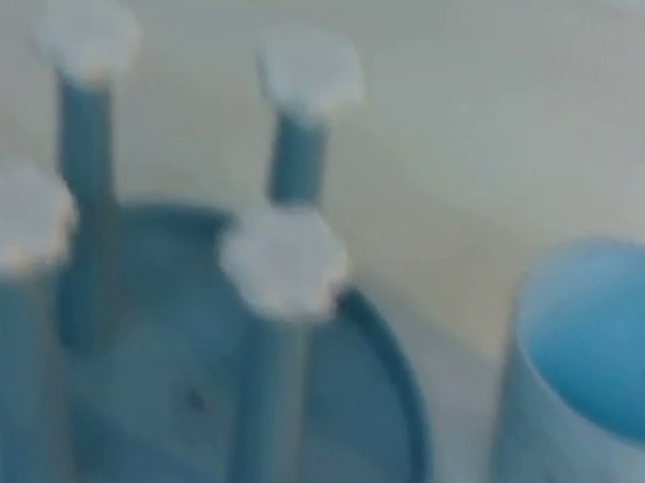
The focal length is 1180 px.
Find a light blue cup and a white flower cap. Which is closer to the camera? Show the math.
Light blue cup: pixel (628, 345), depth ≈ 40.9 cm
White flower cap: pixel (282, 257), depth ≈ 29.5 cm
Depths: 29.5 < 40.9
Closer to the camera: white flower cap
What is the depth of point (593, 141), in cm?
55.8
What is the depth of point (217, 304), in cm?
46.2
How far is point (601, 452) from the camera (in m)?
0.346
